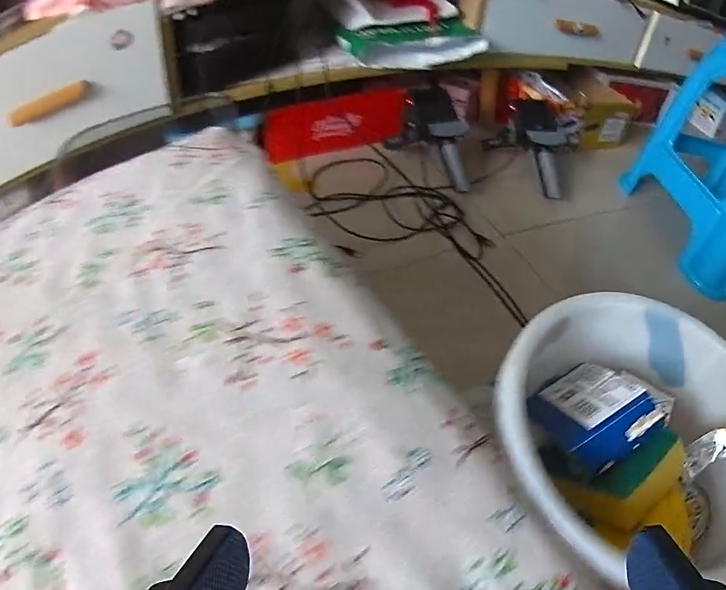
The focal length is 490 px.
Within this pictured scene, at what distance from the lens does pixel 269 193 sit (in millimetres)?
324

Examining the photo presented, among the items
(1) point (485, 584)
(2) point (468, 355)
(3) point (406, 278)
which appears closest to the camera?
(1) point (485, 584)

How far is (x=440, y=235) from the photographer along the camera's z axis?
78.8 cm

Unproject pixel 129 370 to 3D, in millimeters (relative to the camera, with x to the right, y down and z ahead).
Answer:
(-120, 33, 227)

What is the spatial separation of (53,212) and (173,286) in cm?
16.0

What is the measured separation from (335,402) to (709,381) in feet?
0.82

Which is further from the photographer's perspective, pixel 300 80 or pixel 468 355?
pixel 300 80

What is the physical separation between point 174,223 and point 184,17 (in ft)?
1.66

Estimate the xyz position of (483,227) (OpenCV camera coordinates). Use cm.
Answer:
(20.1, -11.8, 80.8)

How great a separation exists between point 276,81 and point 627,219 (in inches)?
28.14

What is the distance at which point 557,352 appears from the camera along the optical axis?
0.934 ft

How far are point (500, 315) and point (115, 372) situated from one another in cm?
55.2

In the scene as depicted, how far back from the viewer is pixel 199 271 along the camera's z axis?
27.2cm

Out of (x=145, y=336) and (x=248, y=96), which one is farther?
(x=248, y=96)

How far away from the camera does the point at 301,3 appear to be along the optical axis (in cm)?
79.3

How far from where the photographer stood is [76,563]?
0.16 m

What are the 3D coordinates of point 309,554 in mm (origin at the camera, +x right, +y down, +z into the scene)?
(-24, 98, 169)

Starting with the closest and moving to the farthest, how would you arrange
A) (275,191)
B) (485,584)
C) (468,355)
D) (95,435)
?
(485,584)
(95,435)
(275,191)
(468,355)

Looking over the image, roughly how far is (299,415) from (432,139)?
2.449 ft

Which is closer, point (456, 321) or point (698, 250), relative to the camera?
point (456, 321)

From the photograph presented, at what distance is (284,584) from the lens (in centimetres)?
16.0

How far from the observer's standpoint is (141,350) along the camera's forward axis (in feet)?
0.77

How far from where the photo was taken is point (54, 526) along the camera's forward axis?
0.17m
